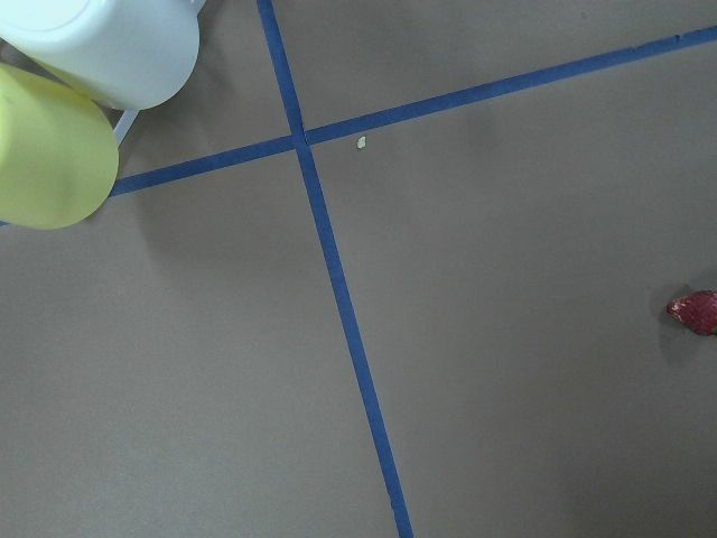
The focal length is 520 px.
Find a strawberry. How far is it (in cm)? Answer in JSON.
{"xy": [696, 311], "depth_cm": 33.9}
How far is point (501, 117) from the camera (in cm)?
34.7
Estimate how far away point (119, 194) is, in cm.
34.1
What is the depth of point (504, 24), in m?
0.34
